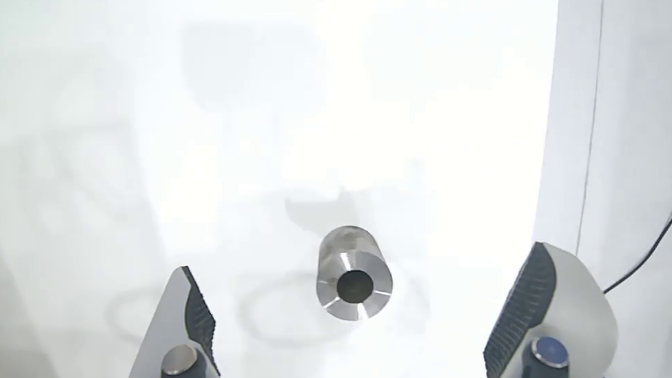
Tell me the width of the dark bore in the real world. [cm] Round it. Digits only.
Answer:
2
